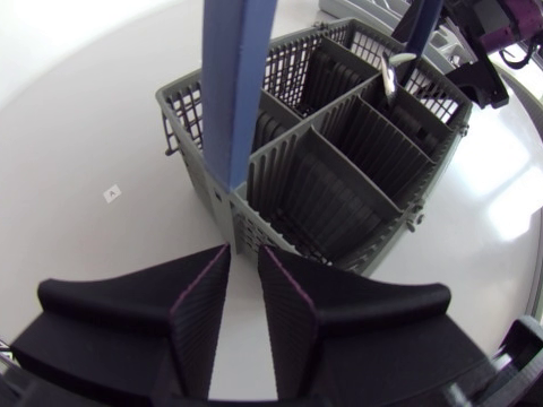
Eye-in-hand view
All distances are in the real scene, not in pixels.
Straight-line distance, the spot at pixel (433, 230) to the spot at pixel (119, 18): 66.1 cm.
Between the spot at pixel (396, 176) and the spot at pixel (433, 230), the lens is nearest to the spot at pixel (396, 176).
Checking the spot at pixel (434, 271) against the spot at pixel (46, 84), the one with less depth is the spot at pixel (434, 271).
The scene depth at the spot at pixel (119, 18) is 36.4 cm.
The spot at pixel (313, 106) lies at roughly 26.4 cm from the camera.
The spot at pixel (229, 286) sits 20.3 cm from the camera.
